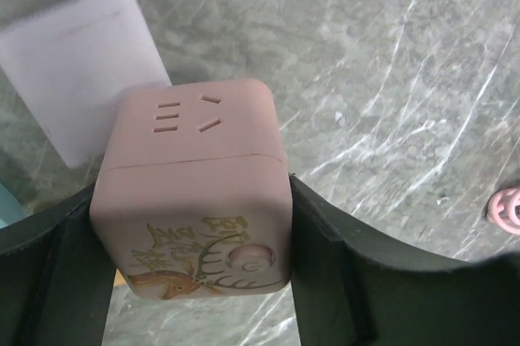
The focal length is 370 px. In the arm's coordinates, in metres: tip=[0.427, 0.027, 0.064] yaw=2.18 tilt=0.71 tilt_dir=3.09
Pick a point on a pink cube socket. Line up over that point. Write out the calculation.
Pink cube socket: at (195, 181)
Spot straight below the gripper: (205, 180)
Offset right in the image ≈ -0.019 m
Offset up in the image ≈ 0.020 m
Image right, in the arm's axes = (cos(yaw), sin(yaw)) = (cos(2.18), sin(2.18)) = (-0.572, 0.820)
Image up, in the arm's axes = (-sin(yaw), cos(yaw)) = (-0.820, -0.572)
Move = offset right × image right + offset up × image up = -0.019 × (-0.572, 0.820) + 0.020 × (-0.820, -0.572) = (-0.006, -0.027) m
Target = tip + move = (0.427, 0.027) + (-0.006, -0.027) = (0.421, 0.000) m
Distance to move = √((-0.006)² + (-0.027)²) = 0.028 m
Already lined up (within 0.02 m)? 0.028 ≥ 0.02, so no
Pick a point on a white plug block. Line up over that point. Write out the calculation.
White plug block: at (77, 79)
Spot straight below the gripper: (205, 180)
Offset right in the image ≈ -0.042 m
Offset up in the image ≈ 0.040 m
Image right, in the arm's axes = (cos(yaw), sin(yaw)) = (cos(2.18), sin(2.18)) = (-0.572, 0.820)
Image up, in the arm's axes = (-sin(yaw), cos(yaw)) = (-0.820, -0.572)
Move = offset right × image right + offset up × image up = -0.042 × (-0.572, 0.820) + 0.040 × (-0.820, -0.572) = (-0.009, -0.057) m
Target = tip + move = (0.427, 0.027) + (-0.009, -0.057) = (0.418, -0.030) m
Distance to move = √((-0.009)² + (-0.057)²) = 0.058 m
Already lined up (within 0.02 m)? 0.058 ≥ 0.02, so no
